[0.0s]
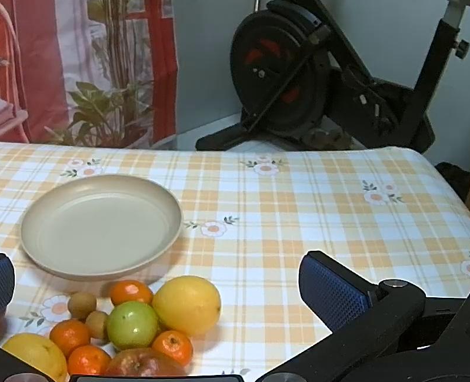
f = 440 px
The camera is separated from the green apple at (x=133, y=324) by 37 centimeters.
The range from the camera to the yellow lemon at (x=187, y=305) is 38 centimeters.
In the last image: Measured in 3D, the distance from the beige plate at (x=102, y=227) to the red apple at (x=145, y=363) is 25 centimeters.
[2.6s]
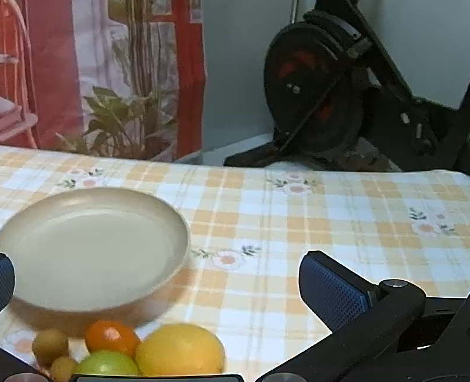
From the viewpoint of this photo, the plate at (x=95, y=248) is 43 centimeters away.
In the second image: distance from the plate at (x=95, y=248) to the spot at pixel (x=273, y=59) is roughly 130 centimeters
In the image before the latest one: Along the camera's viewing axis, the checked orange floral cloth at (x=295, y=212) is 58 centimeters out.
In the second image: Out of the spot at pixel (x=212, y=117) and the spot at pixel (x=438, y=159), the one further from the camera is the spot at pixel (x=212, y=117).
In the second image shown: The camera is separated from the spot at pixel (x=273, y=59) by 158 centimeters.
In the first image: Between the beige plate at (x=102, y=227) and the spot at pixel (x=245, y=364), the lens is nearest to the spot at pixel (x=245, y=364).
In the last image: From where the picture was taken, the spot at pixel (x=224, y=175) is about 59 centimeters away.
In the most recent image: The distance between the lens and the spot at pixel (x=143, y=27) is 98 centimeters.
